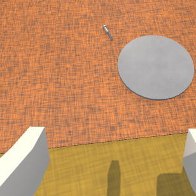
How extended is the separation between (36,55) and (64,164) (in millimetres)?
157

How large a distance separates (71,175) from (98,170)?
3.0 cm

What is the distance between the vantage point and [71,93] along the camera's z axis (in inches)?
10.74

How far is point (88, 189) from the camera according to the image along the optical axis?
227 millimetres

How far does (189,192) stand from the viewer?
0.716ft

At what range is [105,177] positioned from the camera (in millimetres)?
230

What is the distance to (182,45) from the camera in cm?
28.8

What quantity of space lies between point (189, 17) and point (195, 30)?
2.6cm

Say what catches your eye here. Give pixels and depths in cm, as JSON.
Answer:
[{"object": "coaster", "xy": [155, 67], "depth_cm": 27.6}, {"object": "bolt", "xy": [107, 32], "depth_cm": 30.6}]

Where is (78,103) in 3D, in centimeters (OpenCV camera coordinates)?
(-2.4, 0.7, 26.7)

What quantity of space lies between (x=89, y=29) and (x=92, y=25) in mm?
10

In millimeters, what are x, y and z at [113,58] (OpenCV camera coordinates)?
(22, -55, 291)

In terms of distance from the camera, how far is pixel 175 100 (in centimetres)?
25.9

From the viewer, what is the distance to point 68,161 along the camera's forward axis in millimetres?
241

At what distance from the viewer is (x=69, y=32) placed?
1.037 ft
